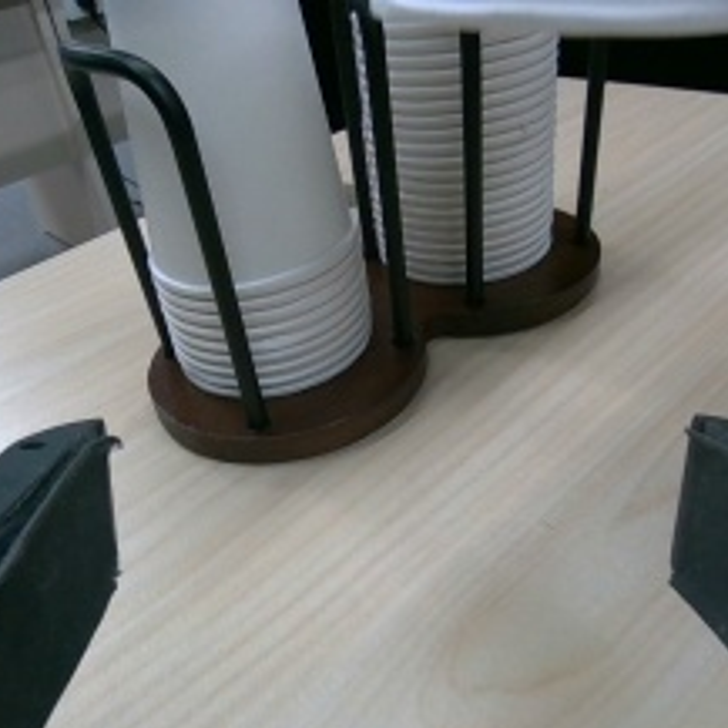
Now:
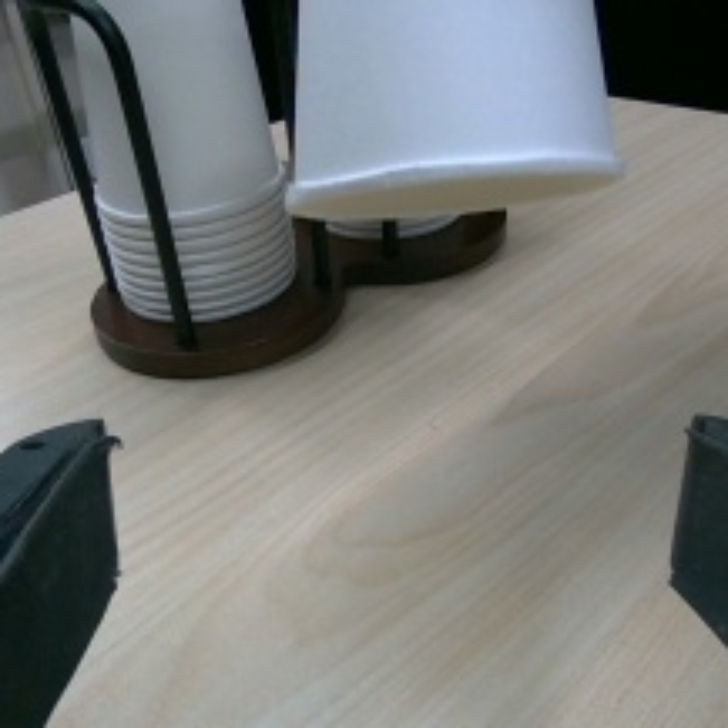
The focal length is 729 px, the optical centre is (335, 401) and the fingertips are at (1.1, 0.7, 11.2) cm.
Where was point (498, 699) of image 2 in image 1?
out of view
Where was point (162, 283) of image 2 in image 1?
[228, 358]
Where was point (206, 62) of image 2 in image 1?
[271, 115]
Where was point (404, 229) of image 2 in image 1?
[489, 271]
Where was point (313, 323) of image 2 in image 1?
[396, 395]
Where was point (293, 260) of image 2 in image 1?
[368, 316]
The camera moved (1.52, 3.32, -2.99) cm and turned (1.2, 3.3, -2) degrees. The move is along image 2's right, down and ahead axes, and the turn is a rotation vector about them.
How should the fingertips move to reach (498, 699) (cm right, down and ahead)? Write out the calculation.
In image 1: out of view, so can't triangulate
Depth ≈ 16.0 cm
Right of the camera = (x - centre x) × depth / focal length = (498 - 335) × 16.0 / 729 = 3.6 cm
Down from the camera = (y - centre y) × depth / focal length = (699 - 401) × 16.0 / 729 = 6.5 cm
From the fingertips = (right, down, depth) - fingertips = (3.6, 6.5, 16.0) - (1.1, 0.7, 11.2) = (2.5, 5.8, 4.8) cm
If I closed now, would that point be between the fingertips? no
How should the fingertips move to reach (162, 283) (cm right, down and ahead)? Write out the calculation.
In image 1: (228, 358)
Lens distortion: small
Without the rotation = (228, 358) rotated by (-1.2, -3.3, 2) degrees = (186, 368)
Parallax in y = 368 - 283 = 85 px
Pixels from centre = 368 - 401 = -33 px
Depth = (focal length × move down - pixels from centre × move ahead) / parallax = (729 × 3.32 - (-33) × (-2.99)) / 85 = (2420.28 - 98.67) / 85 = 2321.61 / 85 = 27.3 cm
Right of the camera = (x - centre x) × depth / focal length = (162 - 335) × 27.3 / 729 = -6.5 cm
Down from the camera = (y - centre y) × depth / focal length = (283 - 401) × 27.3 / 729 = -4.4 cm
From the fingertips = (right, down, depth) - fingertips = (-6.5, -4.4, 27.3) - (1.1, 0.7, 11.2) = (-7.6, -5.1, 16.1) cm
If I closed now, would that point be between the fingertips? no
